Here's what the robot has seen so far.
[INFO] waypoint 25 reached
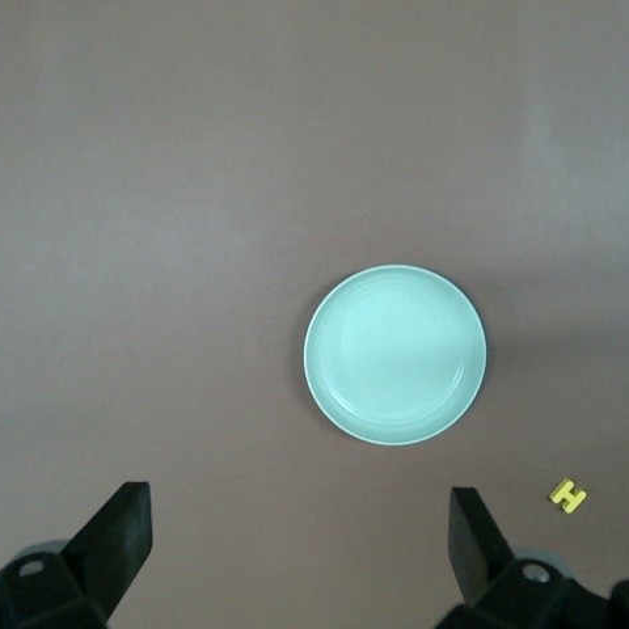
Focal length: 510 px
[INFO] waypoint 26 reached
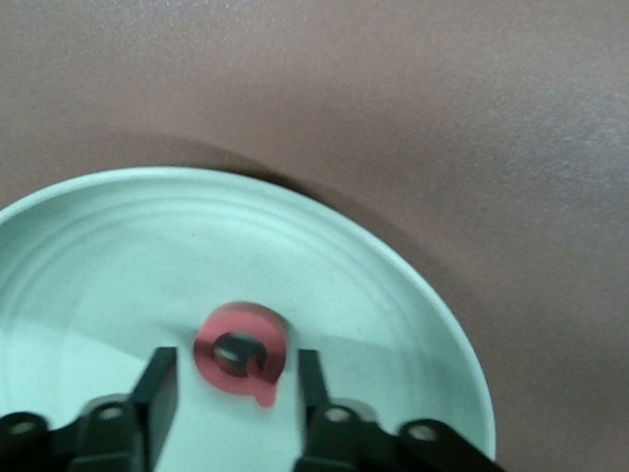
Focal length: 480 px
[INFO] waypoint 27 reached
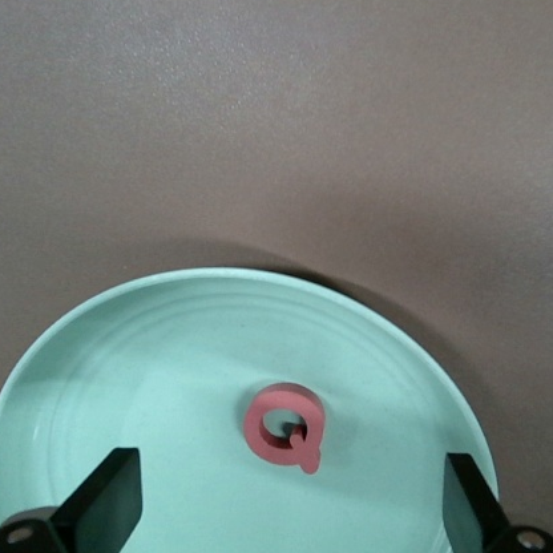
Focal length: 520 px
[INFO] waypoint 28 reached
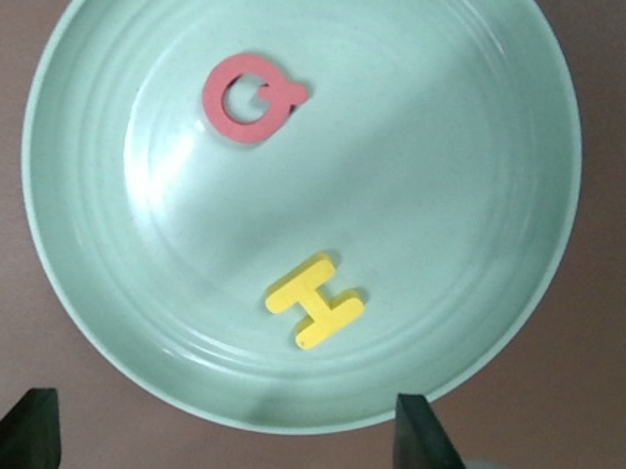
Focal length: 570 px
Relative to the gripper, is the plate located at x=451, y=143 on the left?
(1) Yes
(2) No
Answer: (2) No
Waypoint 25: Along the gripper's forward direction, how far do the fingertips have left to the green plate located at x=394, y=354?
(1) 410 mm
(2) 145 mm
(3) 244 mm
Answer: (1) 410 mm
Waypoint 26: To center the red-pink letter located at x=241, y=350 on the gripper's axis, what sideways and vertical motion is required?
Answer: right by 2 mm, up by 13 mm
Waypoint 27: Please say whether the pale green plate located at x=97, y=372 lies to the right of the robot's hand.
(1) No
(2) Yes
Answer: (1) No
